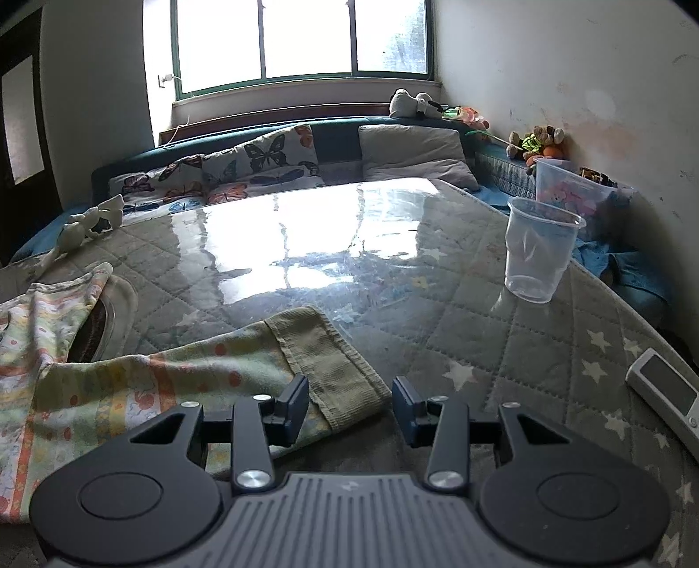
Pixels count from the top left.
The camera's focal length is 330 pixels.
I need to know which of the spot at (335, 327) and the spot at (401, 24) is farther from the camera.
the spot at (401, 24)

How far does the spot at (579, 410) lie from the point of view of this shot?
approx. 0.152 meters

From the spot at (593, 97), how far is the spot at (401, 24)?
approx. 1.836 meters

what depth is the spot at (469, 319) at
approx. 0.232 meters

Distance of the spot at (590, 396) from the lens?
approx. 0.159 meters

The spot at (409, 184) to the spot at (590, 396), how far?
approx. 0.464 meters

